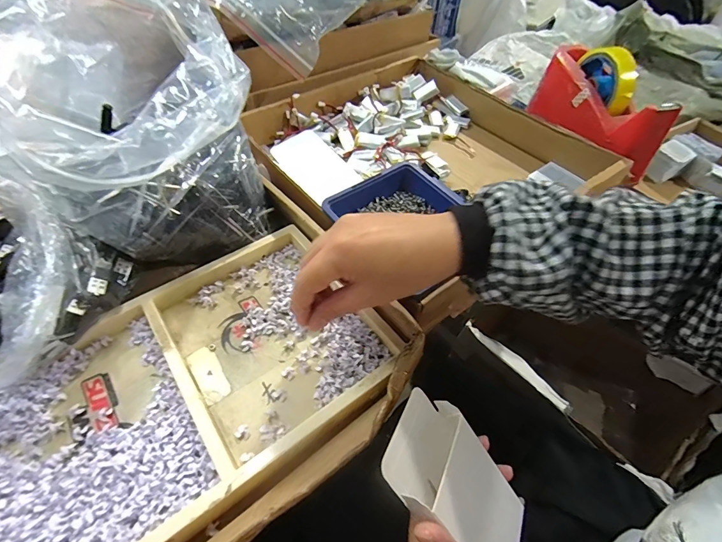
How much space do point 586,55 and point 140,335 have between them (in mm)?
638

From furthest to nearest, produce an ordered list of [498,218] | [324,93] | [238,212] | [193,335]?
[324,93] → [238,212] → [193,335] → [498,218]

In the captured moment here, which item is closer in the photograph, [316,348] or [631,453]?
[316,348]

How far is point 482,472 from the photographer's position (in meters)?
0.268

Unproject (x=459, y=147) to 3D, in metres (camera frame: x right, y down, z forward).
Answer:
(0.143, -0.182, 0.536)

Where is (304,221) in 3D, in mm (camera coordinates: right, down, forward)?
(-58, -50, 363)

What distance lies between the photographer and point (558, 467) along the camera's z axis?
0.431m

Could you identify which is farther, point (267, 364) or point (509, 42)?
point (509, 42)

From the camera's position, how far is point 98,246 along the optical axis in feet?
1.028

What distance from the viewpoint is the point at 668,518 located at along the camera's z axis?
0.748 ft

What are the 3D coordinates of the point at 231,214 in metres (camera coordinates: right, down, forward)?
(-0.130, -0.056, 0.358)

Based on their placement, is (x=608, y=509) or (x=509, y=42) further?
(x=509, y=42)

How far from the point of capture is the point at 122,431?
26.7 centimetres

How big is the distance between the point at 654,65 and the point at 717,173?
64.9cm

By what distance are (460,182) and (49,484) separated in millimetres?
513

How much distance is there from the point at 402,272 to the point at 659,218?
16.8 cm

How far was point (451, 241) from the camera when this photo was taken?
23.2cm

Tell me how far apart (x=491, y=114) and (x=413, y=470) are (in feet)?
1.656

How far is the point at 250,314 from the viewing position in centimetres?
34.0

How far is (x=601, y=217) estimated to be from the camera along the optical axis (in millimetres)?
229

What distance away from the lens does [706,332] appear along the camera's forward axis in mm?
237

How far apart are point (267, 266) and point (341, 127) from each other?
0.859 feet

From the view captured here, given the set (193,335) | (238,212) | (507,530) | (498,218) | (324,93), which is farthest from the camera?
(324,93)
